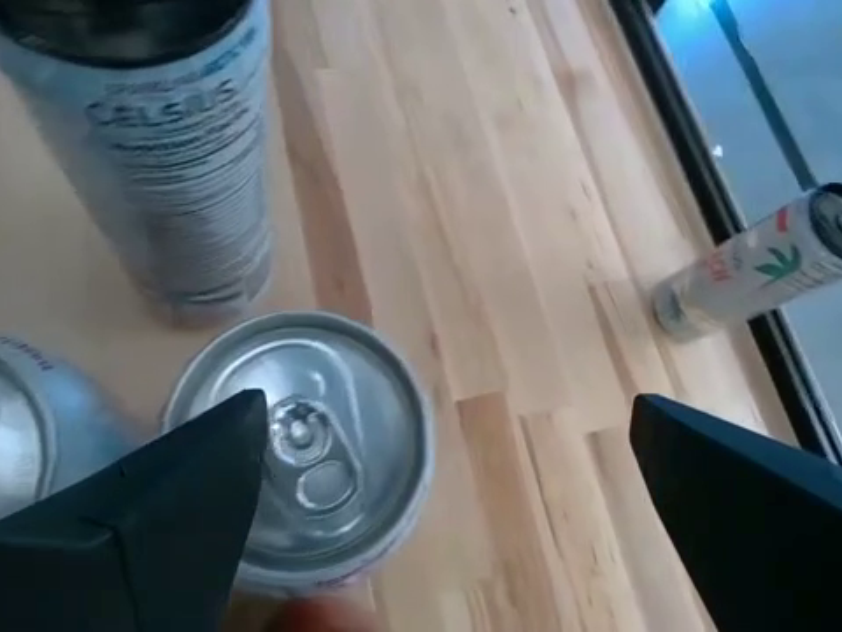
planar gripper move to the can near 351,427 (cm) ... left: 2.3, then down: 0.9
approach-axis distance from fingertips to the can near 351,427 (cm) ... 0.9
